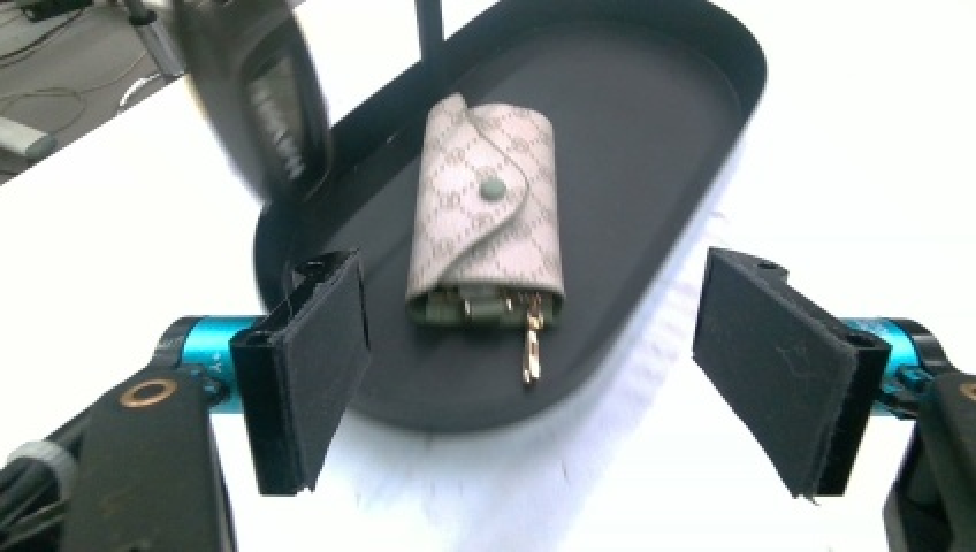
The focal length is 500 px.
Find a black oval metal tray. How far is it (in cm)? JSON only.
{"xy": [638, 72], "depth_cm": 29.0}
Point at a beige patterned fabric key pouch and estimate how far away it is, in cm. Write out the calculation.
Location: (486, 263)
Opposite edges: (415, 230), (557, 246)
Span in pixels = √((557 - 415)² + (246 - 230)²) = 143 px
True span ≈ 5.5 cm
Depth = focal length × true span / span in pixels = 500 × 5.5 / 143 = 19.2 cm
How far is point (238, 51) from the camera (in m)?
0.13
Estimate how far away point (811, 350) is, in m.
0.07
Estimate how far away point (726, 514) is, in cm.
16.4
